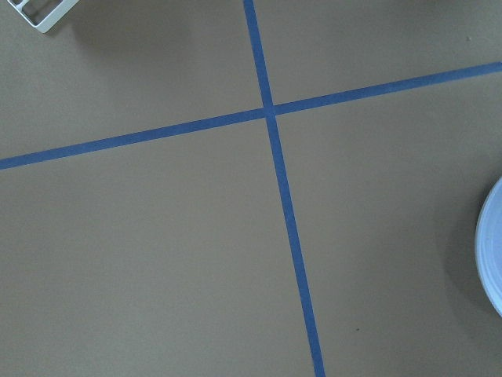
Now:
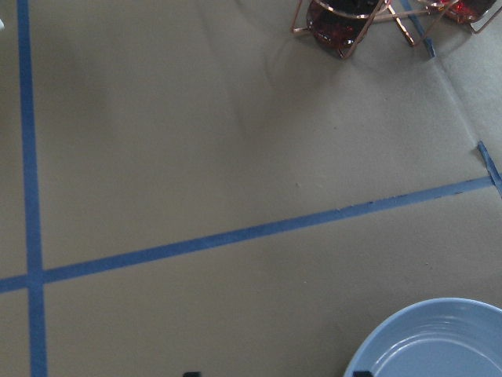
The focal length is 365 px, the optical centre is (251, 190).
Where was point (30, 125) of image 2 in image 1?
out of view
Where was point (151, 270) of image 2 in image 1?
[349, 108]
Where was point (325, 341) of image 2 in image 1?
[476, 164]
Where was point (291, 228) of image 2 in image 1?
[459, 77]
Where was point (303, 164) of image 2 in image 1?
[475, 19]
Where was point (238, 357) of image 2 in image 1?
[411, 171]
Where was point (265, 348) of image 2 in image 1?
[430, 166]
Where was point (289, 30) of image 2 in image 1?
out of view
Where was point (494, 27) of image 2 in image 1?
out of view
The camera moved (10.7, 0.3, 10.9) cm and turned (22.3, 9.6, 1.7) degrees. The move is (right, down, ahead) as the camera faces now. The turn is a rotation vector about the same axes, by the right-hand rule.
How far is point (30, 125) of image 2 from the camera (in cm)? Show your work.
In image 1: out of view, so can't triangulate
Estimated depth: about 29.6 cm
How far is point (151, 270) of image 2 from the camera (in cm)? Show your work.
In image 1: (349, 108)
Lens distortion: small
With the camera's turn undone = (349, 108) rotated by (-22.3, -9.6, -1.7) degrees = (284, 251)
Disparity in x = 284 - 151 = 133 px
Pixels from centre = 284 - 251 = 33 px
Depth = (focal length * move right - pixels from centre * move ahead) / disparity = (365 * 10.7 - 33 * 10.9) / 133 = (3905.5 - 359.7) / 133 = 3545.8 / 133 = 26.7 cm
